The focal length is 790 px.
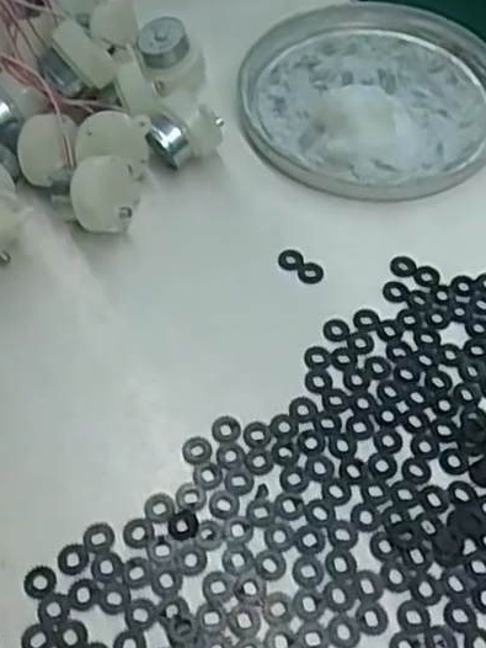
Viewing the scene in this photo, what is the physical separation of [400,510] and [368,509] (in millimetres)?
11

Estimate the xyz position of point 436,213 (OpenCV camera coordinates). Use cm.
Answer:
(8.5, -4.9, 35.2)

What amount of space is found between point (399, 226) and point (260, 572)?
0.528 feet

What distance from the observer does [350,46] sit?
416mm

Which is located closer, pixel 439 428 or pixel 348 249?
pixel 439 428

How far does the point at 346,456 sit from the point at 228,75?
8.03 inches

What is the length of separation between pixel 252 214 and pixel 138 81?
0.089 metres

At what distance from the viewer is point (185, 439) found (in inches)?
11.46

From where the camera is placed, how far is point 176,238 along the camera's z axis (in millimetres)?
351

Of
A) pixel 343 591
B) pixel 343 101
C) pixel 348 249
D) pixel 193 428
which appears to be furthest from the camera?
pixel 343 101

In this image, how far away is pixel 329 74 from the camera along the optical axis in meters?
0.405

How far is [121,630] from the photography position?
0.835 ft

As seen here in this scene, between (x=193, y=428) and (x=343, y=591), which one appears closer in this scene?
(x=343, y=591)

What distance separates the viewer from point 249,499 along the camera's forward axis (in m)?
0.279

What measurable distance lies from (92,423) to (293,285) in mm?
101

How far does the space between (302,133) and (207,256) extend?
3.39 inches

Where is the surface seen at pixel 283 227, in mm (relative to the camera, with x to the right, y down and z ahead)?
(18, -42, 347)

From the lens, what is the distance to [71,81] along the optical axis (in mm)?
347

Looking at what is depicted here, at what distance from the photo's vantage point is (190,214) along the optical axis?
35.9cm

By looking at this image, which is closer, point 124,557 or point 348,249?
point 124,557

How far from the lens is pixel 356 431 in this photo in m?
0.295

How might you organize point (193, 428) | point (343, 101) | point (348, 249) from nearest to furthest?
point (193, 428), point (348, 249), point (343, 101)

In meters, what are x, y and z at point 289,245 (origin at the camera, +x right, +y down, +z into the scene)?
(0.020, -0.034, 0.341)
